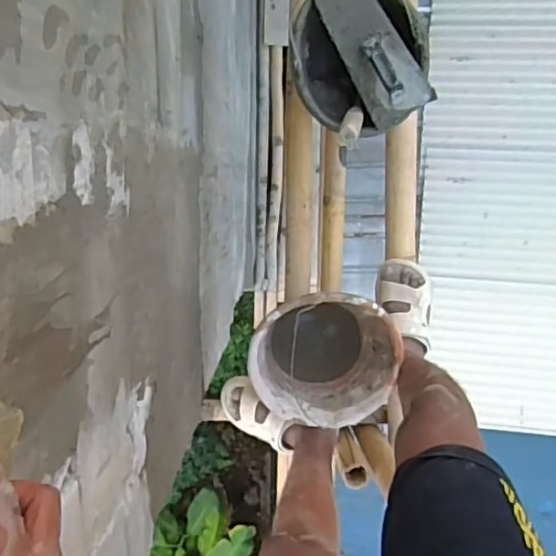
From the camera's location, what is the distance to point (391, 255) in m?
1.29

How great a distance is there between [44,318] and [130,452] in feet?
1.06

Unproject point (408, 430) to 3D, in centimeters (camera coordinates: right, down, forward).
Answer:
(17.0, 19.9, 80.7)

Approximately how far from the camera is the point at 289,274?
129.3 centimetres

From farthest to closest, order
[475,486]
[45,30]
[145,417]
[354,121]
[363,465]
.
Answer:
1. [363,465]
2. [354,121]
3. [145,417]
4. [475,486]
5. [45,30]

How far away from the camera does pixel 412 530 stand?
631 mm

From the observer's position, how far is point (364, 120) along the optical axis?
3.613 ft

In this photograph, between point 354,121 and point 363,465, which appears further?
point 363,465

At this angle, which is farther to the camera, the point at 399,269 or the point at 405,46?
the point at 399,269

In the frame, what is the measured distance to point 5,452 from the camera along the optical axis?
1.163 ft

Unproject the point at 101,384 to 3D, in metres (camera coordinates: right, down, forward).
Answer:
(-0.183, 0.110, 0.615)

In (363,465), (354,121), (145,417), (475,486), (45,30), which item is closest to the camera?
(45,30)

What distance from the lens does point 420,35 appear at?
104.4 cm

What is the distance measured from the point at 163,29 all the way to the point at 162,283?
408mm

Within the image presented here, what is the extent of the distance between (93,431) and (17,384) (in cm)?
18.9

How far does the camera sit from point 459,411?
81.9 cm

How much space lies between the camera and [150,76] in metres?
0.82

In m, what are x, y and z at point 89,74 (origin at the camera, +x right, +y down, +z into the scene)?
(-0.183, -0.198, 0.559)

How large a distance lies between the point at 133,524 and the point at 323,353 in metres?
0.61

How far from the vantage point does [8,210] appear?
398 millimetres

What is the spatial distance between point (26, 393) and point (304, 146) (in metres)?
0.92

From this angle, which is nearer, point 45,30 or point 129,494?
point 45,30

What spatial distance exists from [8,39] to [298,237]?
3.033ft
